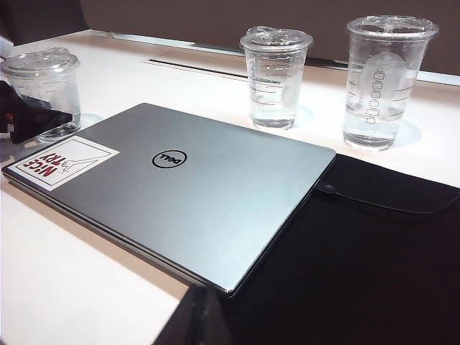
Suppose this picture is shown in a mirrored, selfie-style preview. Does the mid-height cup @ (274, 75) appear on the right or left side of the tall cup @ (384, 80)?
Answer: Right
If the coffee cup @ (45, 89) and the tall cup @ (384, 80) exchange spots in this image, where does the coffee cup @ (45, 89) sit relative to the tall cup @ (384, 80), right or left?
Answer: Right
To make the mid-height cup @ (274, 75) bump the coffee cup @ (45, 89) by a sideways shove, should the shove go leftward or rightward, as the camera sees it?
Answer: Leftward
